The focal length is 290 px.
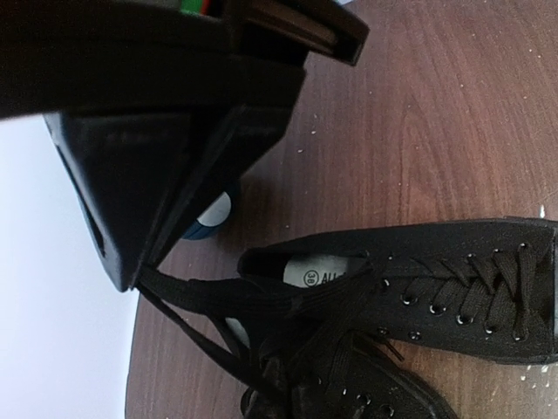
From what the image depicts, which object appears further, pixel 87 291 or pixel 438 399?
pixel 87 291

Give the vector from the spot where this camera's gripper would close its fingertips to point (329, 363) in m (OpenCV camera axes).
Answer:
(0.025, 0.037, 0.074)

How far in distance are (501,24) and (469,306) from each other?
0.287m

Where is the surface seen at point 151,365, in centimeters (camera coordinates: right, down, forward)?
(-19.5, 21.1, 35.6)

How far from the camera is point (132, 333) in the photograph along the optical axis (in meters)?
0.429

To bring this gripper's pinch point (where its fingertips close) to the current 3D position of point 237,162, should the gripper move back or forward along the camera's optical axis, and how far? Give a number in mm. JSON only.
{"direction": "back", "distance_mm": 28}

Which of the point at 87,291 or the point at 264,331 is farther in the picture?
the point at 87,291

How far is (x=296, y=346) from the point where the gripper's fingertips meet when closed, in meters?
0.086

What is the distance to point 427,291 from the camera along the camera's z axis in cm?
14.0

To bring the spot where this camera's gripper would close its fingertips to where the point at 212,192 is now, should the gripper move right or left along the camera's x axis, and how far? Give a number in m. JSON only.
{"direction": "left", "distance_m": 0.019}

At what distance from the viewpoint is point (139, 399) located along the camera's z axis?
351mm

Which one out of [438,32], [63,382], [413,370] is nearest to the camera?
[413,370]

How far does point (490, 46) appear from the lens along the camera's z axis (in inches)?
8.06

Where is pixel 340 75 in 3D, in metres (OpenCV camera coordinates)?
(0.063, -0.168, 0.315)

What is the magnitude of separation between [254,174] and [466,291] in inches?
10.65

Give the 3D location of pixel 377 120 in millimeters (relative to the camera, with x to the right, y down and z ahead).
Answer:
(87, -94, 262)

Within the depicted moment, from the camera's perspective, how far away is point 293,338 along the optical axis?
17.5 centimetres

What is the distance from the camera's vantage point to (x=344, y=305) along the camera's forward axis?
6.41 inches

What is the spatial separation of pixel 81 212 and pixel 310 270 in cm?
40.6

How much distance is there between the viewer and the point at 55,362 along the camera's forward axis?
323 millimetres

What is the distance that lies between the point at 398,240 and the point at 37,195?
49.1 centimetres

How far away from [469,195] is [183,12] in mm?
218

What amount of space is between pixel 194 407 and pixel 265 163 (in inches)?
11.84

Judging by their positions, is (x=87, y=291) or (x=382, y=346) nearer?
(x=382, y=346)

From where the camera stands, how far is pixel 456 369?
0.155 meters

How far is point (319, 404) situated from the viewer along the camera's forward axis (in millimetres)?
65

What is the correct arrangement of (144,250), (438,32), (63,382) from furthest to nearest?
1. (63,382)
2. (438,32)
3. (144,250)
